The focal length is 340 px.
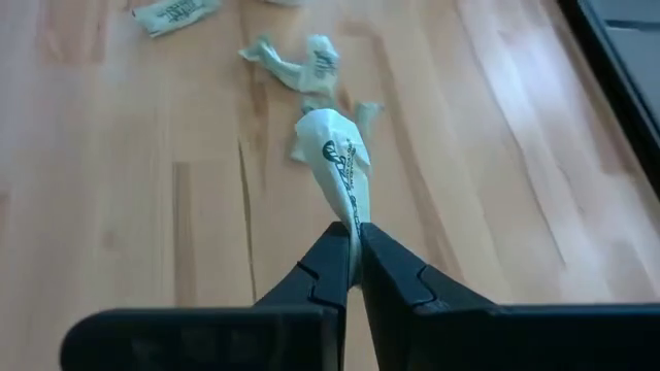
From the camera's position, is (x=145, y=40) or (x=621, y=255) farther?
(x=621, y=255)

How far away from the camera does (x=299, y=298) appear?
0.200ft

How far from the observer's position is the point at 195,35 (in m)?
0.257

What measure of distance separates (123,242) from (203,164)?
6.6 cm

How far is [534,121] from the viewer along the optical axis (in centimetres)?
30.1

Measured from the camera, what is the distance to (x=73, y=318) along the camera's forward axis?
177 mm

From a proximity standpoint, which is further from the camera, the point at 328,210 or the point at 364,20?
the point at 364,20

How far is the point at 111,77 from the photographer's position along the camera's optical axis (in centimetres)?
23.1

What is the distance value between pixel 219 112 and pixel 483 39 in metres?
0.262

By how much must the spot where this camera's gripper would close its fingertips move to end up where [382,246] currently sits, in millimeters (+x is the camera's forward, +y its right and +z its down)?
(-22, 4, -2)

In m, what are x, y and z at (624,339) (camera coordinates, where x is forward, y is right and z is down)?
(0.036, 0.032, 0.017)

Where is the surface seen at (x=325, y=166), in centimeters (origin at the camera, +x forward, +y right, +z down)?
(10.8, -0.1, -0.6)

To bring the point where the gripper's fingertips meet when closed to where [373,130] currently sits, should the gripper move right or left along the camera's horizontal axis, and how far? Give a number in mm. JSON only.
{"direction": "right", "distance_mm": 26}

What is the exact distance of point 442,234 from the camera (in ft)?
0.792

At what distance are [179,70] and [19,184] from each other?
0.397ft

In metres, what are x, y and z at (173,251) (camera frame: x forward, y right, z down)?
(0.200, -0.091, 0.041)

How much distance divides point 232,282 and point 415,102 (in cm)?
19.8

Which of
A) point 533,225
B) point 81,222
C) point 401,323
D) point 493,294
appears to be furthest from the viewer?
point 533,225

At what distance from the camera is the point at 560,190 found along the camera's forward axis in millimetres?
279

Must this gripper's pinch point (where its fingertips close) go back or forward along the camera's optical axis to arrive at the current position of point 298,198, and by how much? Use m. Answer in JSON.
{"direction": "forward", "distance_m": 0.119}

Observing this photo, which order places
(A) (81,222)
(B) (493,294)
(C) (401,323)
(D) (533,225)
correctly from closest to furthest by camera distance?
(C) (401,323) → (A) (81,222) → (B) (493,294) → (D) (533,225)

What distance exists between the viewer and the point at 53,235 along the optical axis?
0.620 feet

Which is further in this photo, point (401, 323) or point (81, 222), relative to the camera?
point (81, 222)

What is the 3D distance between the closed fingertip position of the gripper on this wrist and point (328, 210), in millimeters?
121

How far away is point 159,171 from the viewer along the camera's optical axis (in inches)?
8.46

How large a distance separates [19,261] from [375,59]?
27.8cm

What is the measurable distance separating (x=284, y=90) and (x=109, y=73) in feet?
0.396
